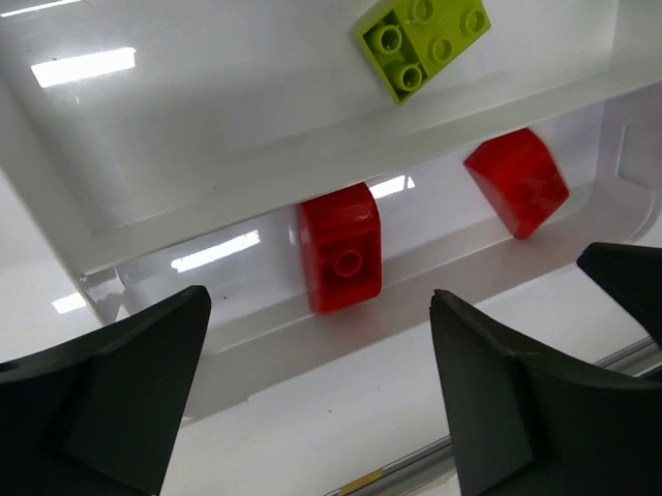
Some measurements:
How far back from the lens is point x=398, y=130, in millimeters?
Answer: 184 millimeters.
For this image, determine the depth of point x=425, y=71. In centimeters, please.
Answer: 15.5 centimeters.
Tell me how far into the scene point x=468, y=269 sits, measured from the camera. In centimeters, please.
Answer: 22.7 centimeters.
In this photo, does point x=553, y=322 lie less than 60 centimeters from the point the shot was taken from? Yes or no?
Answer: Yes.
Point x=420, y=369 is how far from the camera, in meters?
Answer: 0.270 meters.
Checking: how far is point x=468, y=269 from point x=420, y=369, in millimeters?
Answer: 83 millimeters.
